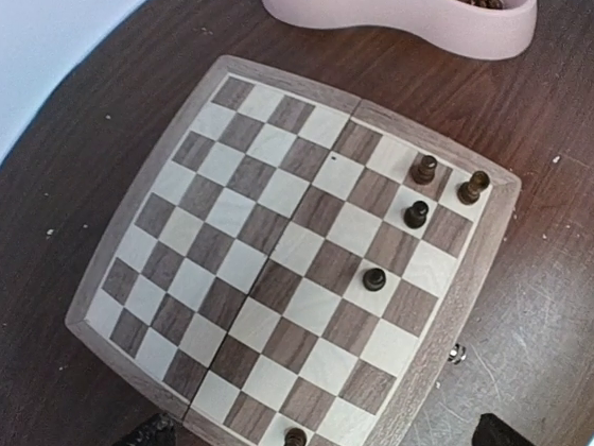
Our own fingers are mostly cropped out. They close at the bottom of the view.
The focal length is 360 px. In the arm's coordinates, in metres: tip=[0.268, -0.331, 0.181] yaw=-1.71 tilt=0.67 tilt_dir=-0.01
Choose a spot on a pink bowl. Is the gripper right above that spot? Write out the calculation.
Pink bowl: at (471, 31)
Spot straight below the gripper: (347, 382)
Gap right in the image ≈ 0.123 m
Gap up in the image ≈ 0.295 m
Image right, in the arm's axes = (cos(yaw), sin(yaw)) = (cos(-1.71), sin(-1.71)) = (-0.139, -0.990)
Image up, in the arm's axes = (-sin(yaw), cos(yaw)) = (0.990, -0.139)
Move = gap right × image right + gap up × image up = 0.123 × (-0.139, -0.990) + 0.295 × (0.990, -0.139) = (0.275, -0.163) m
Target = tip + move = (0.268, -0.331) + (0.275, -0.163) = (0.543, -0.494) m
Distance to move = √(0.275² + (-0.163)²) = 0.320 m
Lined up (within 0.02 m)? 0.320 ≥ 0.02, so no
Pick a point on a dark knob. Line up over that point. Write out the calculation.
Dark knob: at (296, 439)
Spot straight below the gripper: (347, 382)
Gap right in the image ≈ -0.032 m
Gap up in the image ≈ -0.038 m
Image right, in the arm's axes = (cos(yaw), sin(yaw)) = (cos(-1.71), sin(-1.71)) = (-0.139, -0.990)
Image up, in the arm's axes = (-sin(yaw), cos(yaw)) = (0.990, -0.139)
Move = gap right × image right + gap up × image up = -0.032 × (-0.139, -0.990) + (-0.038) × (0.990, -0.139) = (-0.033, 0.037) m
Target = tip + move = (0.268, -0.331) + (-0.033, 0.037) = (0.235, -0.294) m
Distance to move = √((-0.033)² + 0.037²) = 0.050 m
Lined up already (within 0.02 m)? 0.050 ≥ 0.02, so no
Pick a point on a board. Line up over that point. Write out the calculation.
Board: at (223, 296)
Spot straight below the gripper: (347, 382)
Gap right in the image ≈ -0.088 m
Gap up in the image ≈ 0.058 m
Image right, in the arm's axes = (cos(yaw), sin(yaw)) = (cos(-1.71), sin(-1.71)) = (-0.139, -0.990)
Image up, in the arm's axes = (-sin(yaw), cos(yaw)) = (0.990, -0.139)
Move = gap right × image right + gap up × image up = -0.088 × (-0.139, -0.990) + 0.058 × (0.990, -0.139) = (0.070, 0.079) m
Target = tip + move = (0.268, -0.331) + (0.070, 0.079) = (0.338, -0.252) m
Distance to move = √(0.070² + 0.079²) = 0.106 m
Lined up already (within 0.02 m)? 0.106 ≥ 0.02, so no
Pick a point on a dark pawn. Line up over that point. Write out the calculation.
Dark pawn: at (416, 213)
Spot straight below the gripper: (347, 382)
Gap right in the image ≈ 0.047 m
Gap up in the image ≈ 0.107 m
Image right, in the arm's axes = (cos(yaw), sin(yaw)) = (cos(-1.71), sin(-1.71)) = (-0.139, -0.990)
Image up, in the arm's axes = (-sin(yaw), cos(yaw)) = (0.990, -0.139)
Move = gap right × image right + gap up × image up = 0.047 × (-0.139, -0.990) + 0.107 × (0.990, -0.139) = (0.099, -0.061) m
Target = tip + move = (0.268, -0.331) + (0.099, -0.061) = (0.367, -0.392) m
Distance to move = √(0.099² + (-0.061)²) = 0.116 m
Lined up already (within 0.02 m)? 0.116 ≥ 0.02, so no
